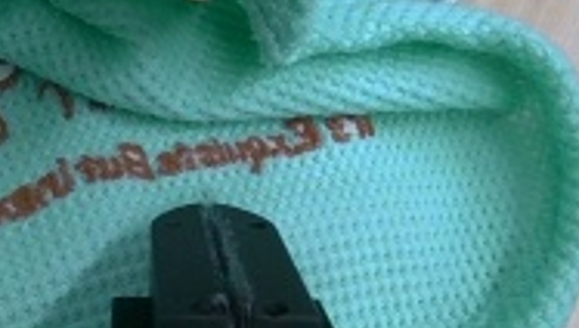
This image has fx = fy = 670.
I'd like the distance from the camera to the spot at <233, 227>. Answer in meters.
0.094
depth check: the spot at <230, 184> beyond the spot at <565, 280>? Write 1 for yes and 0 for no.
0
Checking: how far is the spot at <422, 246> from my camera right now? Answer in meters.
0.107
